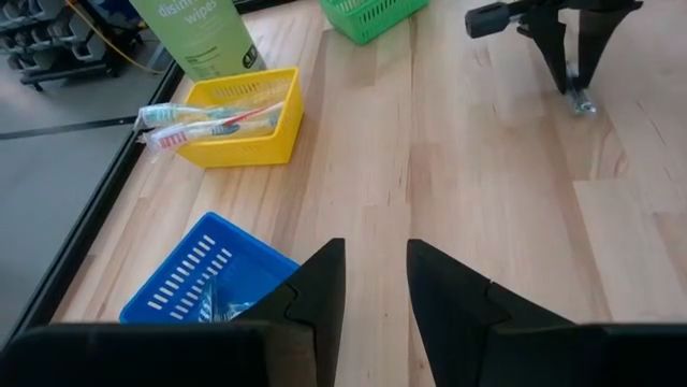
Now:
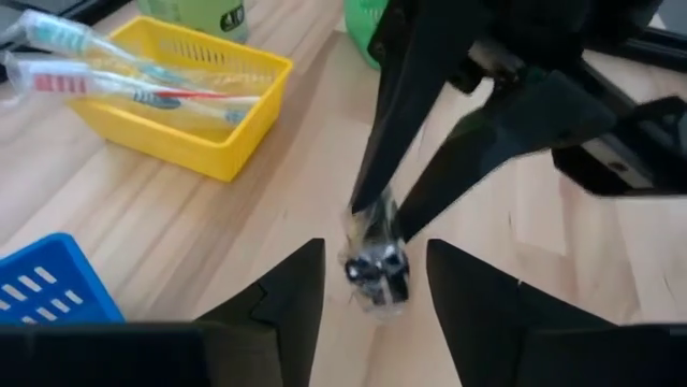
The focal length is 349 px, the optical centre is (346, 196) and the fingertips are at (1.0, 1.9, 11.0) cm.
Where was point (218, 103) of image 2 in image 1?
[261, 115]
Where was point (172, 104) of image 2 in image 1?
[234, 128]
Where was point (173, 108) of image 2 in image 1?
[236, 130]
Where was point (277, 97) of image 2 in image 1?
[296, 94]
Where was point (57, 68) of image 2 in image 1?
[168, 131]
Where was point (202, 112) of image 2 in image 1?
[254, 125]
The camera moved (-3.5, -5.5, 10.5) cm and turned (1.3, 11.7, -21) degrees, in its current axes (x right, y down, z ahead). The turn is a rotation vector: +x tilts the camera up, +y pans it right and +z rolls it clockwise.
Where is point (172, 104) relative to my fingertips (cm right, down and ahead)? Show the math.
Same point in image 1: (234, 128)
Lens distortion: small
Without the rotation = (234, 128) rotated by (-1.3, -11.7, 21) degrees = (186, 79)
Shift in y = 79 - 104 = -25 px
Pixels from centre = 79 - 196 = -117 px
Depth = (focal length * move down - pixels from centre * move ahead) / shift = (349 * (-5.5) - (-117) * 10.5) / (-25) = (-1919.5 - (-1228.5)) / (-25) = -691 / (-25) = 27.6 cm
Right of the camera = (x - centre x) * depth / focal length = (172 - 346) * 27.6 / 349 = -13.8 cm
Down from the camera = (y - centre y) * depth / focal length = (104 - 196) * 27.6 / 349 = -7.3 cm
Offset = (right, down, depth) - fingertips = (-13.8, -7.3, 27.6) - (1.0, 1.9, 11.0) = (-14.8, -9.2, 16.6) cm
Between the fingers? no
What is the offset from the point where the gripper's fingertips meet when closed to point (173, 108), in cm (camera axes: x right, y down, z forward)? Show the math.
Same point in image 1: (236, 130)
Lens distortion: small
Without the rotation = (236, 130) rotated by (-1.3, -11.7, 21) degrees = (187, 82)
Shift in y = 82 - 108 = -26 px
Pixels from centre = 82 - 196 = -114 px
Depth = (focal length * move down - pixels from centre * move ahead) / shift = (349 * (-5.5) - (-114) * 10.5) / (-26) = (-1919.5 - (-1197)) / (-26) = -722.5 / (-26) = 27.8 cm
Right of the camera ~ -14.0 cm
Down from the camera ~ -7.1 cm
Offset = (right, down, depth) - fingertips = (-14.0, -7.1, 27.8) - (1.0, 1.9, 11.0) = (-15.0, -9.0, 16.8) cm
Between the fingers? no
